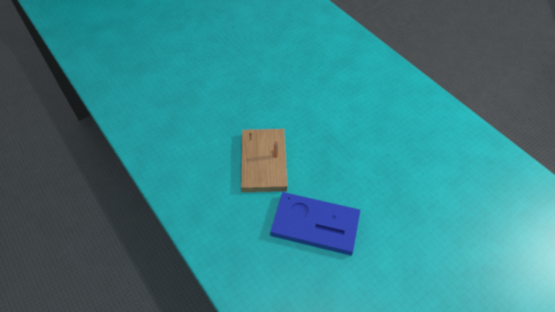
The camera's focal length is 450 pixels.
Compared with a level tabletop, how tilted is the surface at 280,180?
Around 0°
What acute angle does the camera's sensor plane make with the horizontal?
Around 35°
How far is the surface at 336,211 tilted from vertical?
Around 89°
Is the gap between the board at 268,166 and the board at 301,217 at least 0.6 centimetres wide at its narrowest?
Yes
